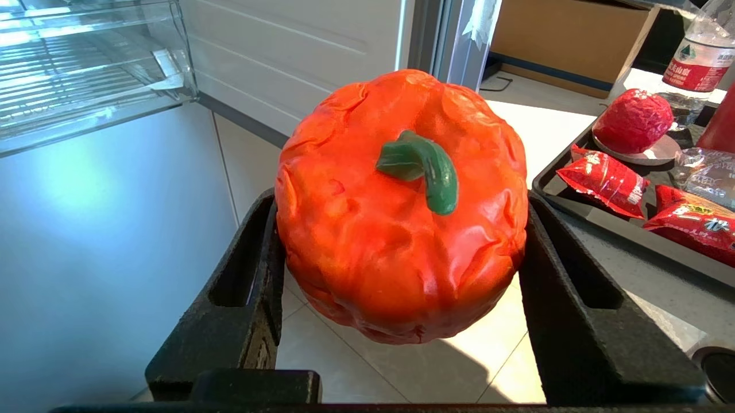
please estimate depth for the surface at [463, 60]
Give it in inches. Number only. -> 15.0
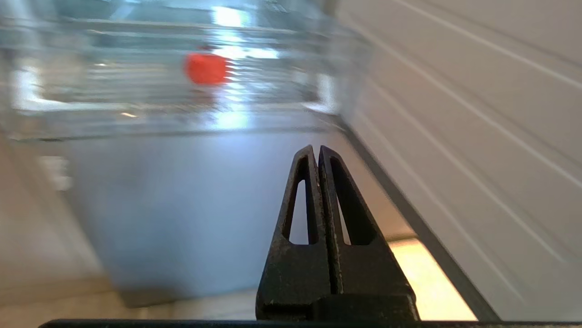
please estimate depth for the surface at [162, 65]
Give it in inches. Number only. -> 23.4
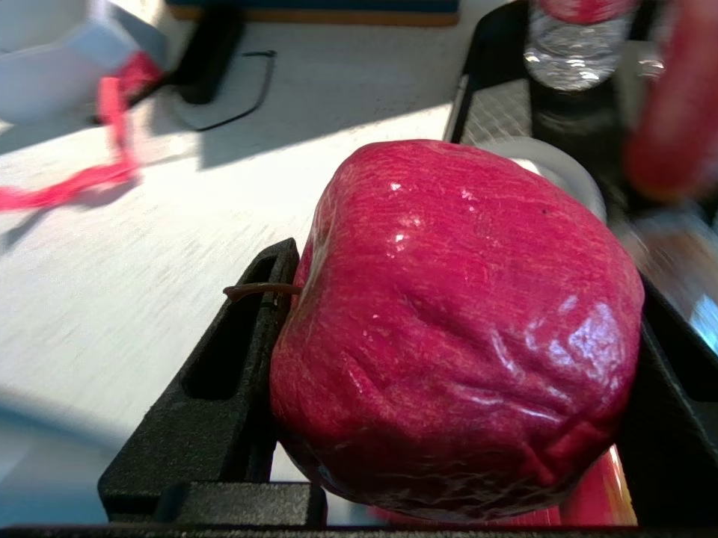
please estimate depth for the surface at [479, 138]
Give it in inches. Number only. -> 13.7
